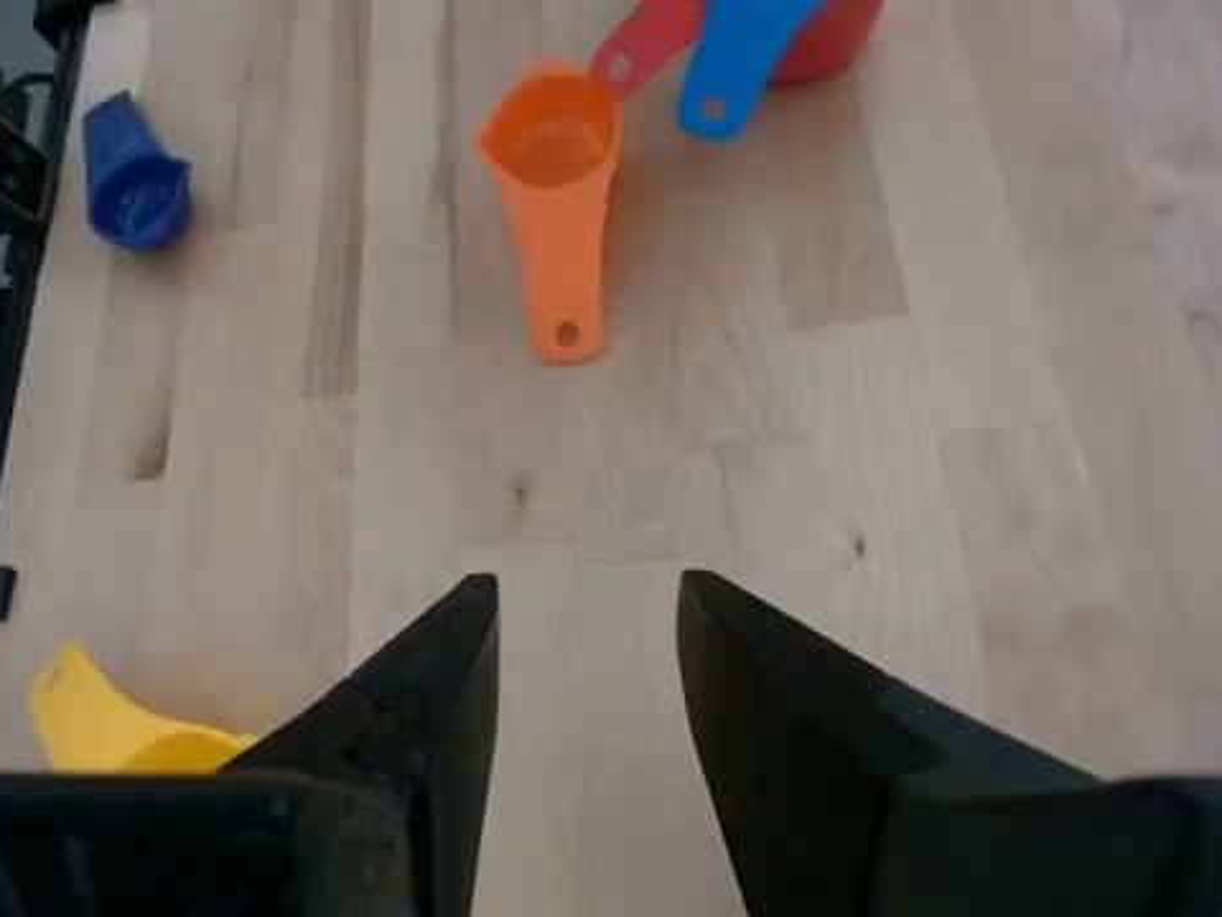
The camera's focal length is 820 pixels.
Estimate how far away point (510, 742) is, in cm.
30.7
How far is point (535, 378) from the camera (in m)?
0.353
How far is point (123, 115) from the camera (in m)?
0.436
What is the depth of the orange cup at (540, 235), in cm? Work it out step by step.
Real size ≈ 12.3 cm
Endpoints: (531, 337), (558, 64)
Size in pixels = √((558 − 531)² + (337 − 64)²) = 274 px
Depth = focal length × real size ÷ size in pixels = 820 × 12.3 ÷ 274 = 36.8 cm
